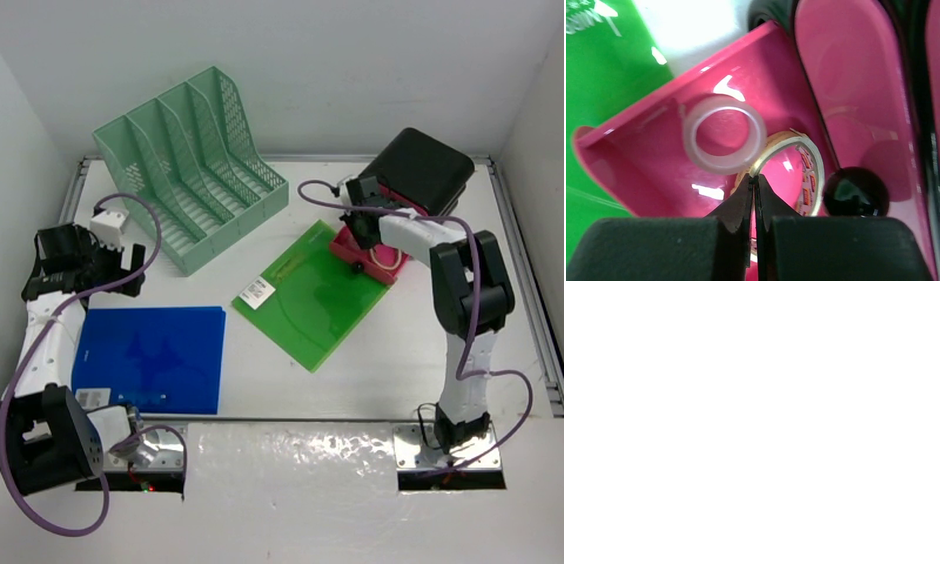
The camera sees the surface at (575, 193) at a depth of 15 centimetres.
The camera sees the tape roll at (812, 170) at a depth of 18 centimetres.
The camera sees the pink tray at (637, 158) at a depth of 15 centimetres.
The camera sees the surface at (907, 109) at a depth of 7 centimetres.
The camera sees the surface at (685, 255) at a depth of 3 centimetres.
The camera sees the surface at (877, 176) at a depth of 11 centimetres.
The distance between the lens and the surface at (898, 95) is 7 centimetres.
distance from the surface at (877, 176) to the pink tray at (637, 158) is roughly 14 centimetres
